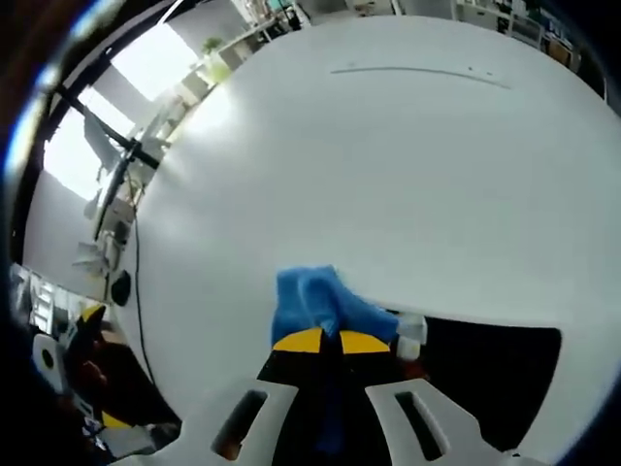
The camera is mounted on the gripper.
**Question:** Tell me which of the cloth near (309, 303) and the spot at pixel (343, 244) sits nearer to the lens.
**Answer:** Pretty sure it's the cloth near (309, 303).

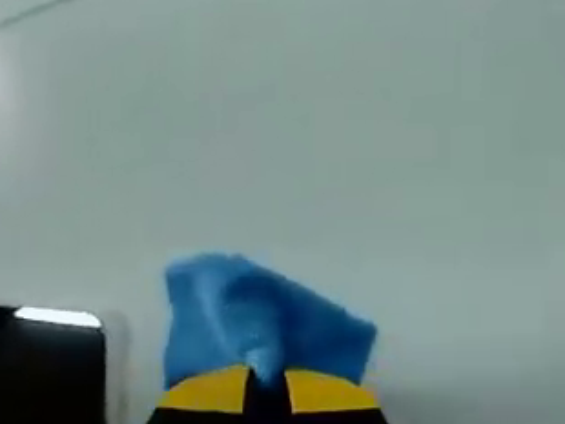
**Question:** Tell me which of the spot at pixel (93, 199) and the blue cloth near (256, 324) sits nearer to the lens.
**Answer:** Pretty sure it's the blue cloth near (256, 324).

